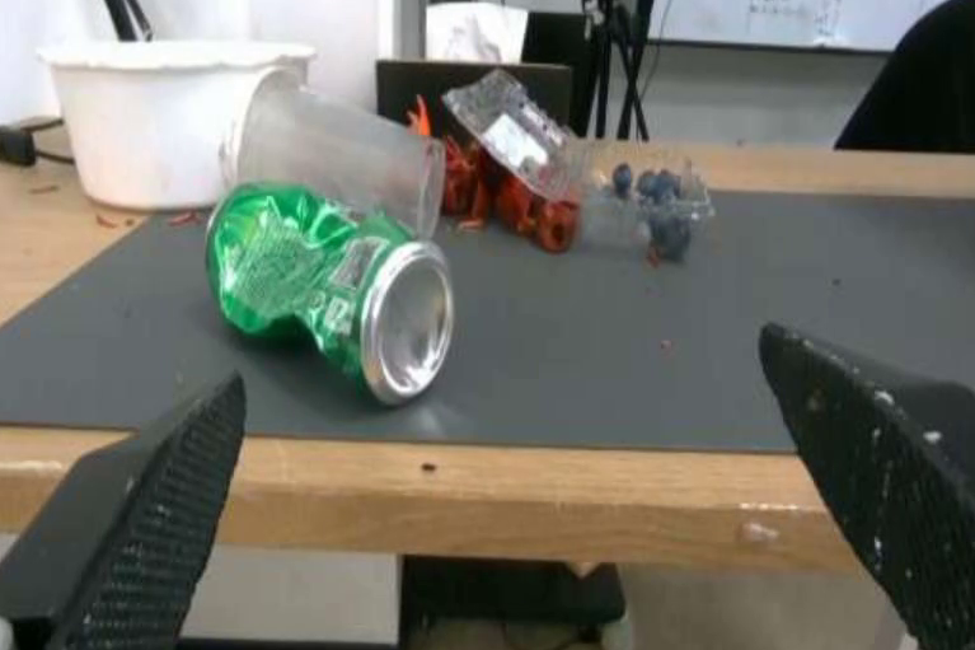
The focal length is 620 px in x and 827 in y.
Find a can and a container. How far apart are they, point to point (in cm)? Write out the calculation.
Can: pixel (301, 265), depth ≈ 30.6 cm
Container: pixel (360, 159), depth ≈ 42.6 cm
Offset in the image plane ≈ 6.3 cm
Depth offset = 42.6 − 30.6 = 12.0 cm
Straight-line distance = √(offset in the image plane² + depth offset²) = √(6.3² + 12.0²) = 13.6 cm
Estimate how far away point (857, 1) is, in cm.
242.4
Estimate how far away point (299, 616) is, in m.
1.123
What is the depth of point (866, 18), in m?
2.444
